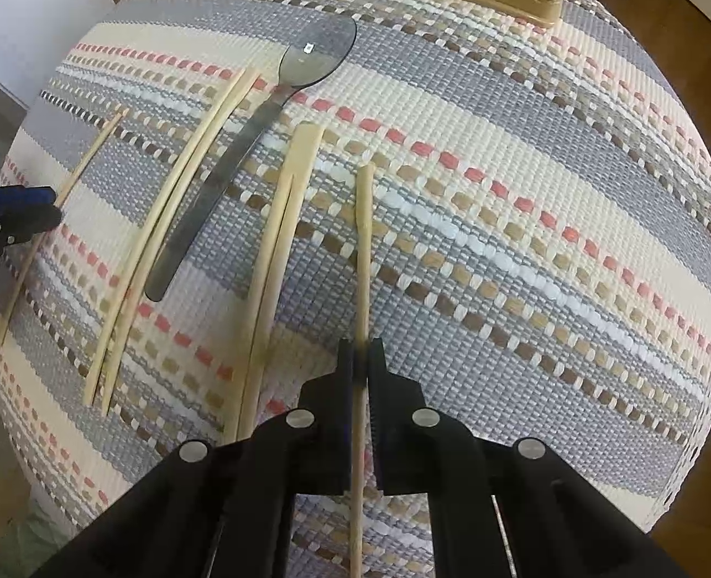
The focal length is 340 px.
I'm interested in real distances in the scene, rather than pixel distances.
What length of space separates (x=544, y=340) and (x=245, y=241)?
0.133 metres

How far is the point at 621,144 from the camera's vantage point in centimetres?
13.0

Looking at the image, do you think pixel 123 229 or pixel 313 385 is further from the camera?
pixel 123 229

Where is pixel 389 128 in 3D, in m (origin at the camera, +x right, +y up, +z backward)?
(0.015, 0.071, -0.139)

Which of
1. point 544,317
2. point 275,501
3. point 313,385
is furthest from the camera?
point 544,317

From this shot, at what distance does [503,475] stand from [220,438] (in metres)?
0.117

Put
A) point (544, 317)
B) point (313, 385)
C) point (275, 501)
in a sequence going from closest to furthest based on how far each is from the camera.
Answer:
point (275, 501)
point (313, 385)
point (544, 317)

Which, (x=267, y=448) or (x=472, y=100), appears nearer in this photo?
(x=267, y=448)

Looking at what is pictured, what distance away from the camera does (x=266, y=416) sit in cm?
13.1

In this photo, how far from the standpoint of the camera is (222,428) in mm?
131

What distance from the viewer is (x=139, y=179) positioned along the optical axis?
0.147m

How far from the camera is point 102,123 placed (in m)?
0.155

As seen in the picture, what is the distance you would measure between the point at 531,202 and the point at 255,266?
121 millimetres

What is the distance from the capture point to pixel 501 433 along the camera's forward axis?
0.404ft

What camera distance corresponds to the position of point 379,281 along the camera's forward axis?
5.23 inches

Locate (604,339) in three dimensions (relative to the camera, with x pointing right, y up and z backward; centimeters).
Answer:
(11.2, -2.4, -12.3)

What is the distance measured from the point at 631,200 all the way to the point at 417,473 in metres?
0.164

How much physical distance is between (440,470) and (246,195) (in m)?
0.130

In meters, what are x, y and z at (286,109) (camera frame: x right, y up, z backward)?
(-0.033, 0.085, -0.143)

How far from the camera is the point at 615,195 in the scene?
0.420 ft

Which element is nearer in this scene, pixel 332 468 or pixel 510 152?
pixel 332 468

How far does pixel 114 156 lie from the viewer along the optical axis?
0.495 feet

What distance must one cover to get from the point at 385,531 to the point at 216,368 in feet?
0.338
